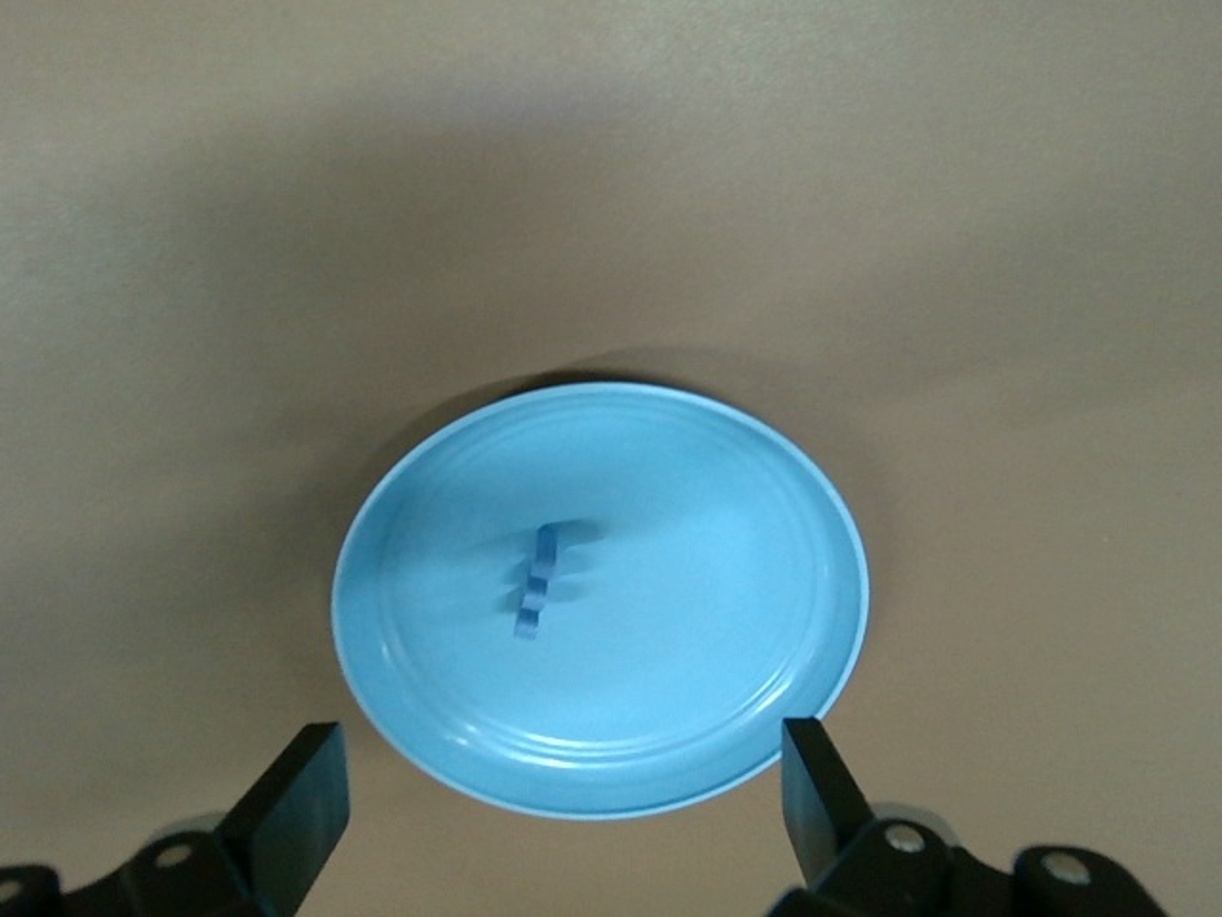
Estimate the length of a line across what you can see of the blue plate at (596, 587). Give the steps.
True size ≈ 19.4 cm
Opposite edges: (335, 600), (865, 600)
Size in the image = 865 - 335 = 530 px
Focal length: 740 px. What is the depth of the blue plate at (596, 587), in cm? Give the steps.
Distance from the camera = focal length * true size / size in the image = 740 * 19.4 / 530 = 27.1 cm
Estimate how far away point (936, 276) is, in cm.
24.8
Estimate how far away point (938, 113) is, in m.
0.226
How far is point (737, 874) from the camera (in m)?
0.374
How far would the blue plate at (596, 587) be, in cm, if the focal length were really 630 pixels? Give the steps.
Distance from the camera = focal length * true size / size in the image = 630 * 19.4 / 530 = 23.1 cm
